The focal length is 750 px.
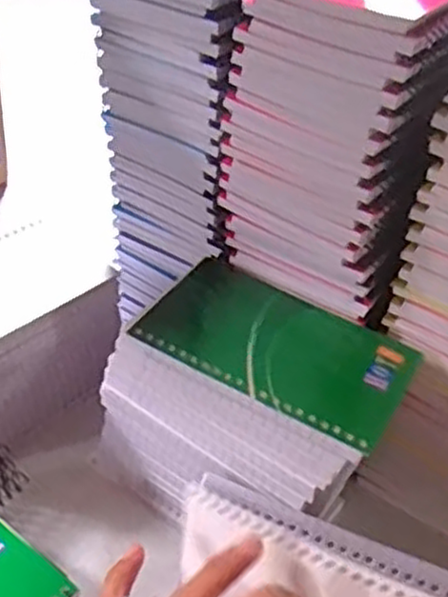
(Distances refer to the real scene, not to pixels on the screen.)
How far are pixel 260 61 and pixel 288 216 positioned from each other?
0.079m

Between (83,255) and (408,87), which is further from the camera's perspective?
(83,255)

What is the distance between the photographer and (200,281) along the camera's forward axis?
1.346 ft

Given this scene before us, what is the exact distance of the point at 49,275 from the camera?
508 millimetres

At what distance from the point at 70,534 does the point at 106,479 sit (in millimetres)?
43

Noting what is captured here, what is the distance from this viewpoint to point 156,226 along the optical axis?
1.566 feet

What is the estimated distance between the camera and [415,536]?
1.483ft

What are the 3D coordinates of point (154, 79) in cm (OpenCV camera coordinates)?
(-3.7, -11.8, 40.1)

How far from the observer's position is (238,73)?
366 mm

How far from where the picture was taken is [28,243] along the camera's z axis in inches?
19.22

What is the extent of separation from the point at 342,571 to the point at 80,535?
6.54 inches

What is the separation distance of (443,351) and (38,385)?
0.773ft

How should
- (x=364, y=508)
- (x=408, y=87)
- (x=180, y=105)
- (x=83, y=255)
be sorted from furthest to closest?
(x=83, y=255)
(x=364, y=508)
(x=180, y=105)
(x=408, y=87)

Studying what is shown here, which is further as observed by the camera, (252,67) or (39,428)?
(39,428)

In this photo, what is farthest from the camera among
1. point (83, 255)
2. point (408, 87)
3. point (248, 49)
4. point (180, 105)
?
point (83, 255)

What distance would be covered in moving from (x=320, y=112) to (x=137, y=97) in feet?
0.395

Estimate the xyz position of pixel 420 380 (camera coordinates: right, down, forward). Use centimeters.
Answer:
(10.4, 4.3, 39.8)

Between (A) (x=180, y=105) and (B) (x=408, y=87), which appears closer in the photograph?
(B) (x=408, y=87)

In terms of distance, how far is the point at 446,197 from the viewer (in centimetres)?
34.6

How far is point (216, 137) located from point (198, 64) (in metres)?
0.040

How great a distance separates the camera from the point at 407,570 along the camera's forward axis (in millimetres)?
357

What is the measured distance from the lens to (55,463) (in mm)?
468

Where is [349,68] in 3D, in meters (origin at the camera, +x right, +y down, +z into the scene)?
(0.056, -0.103, 0.330)
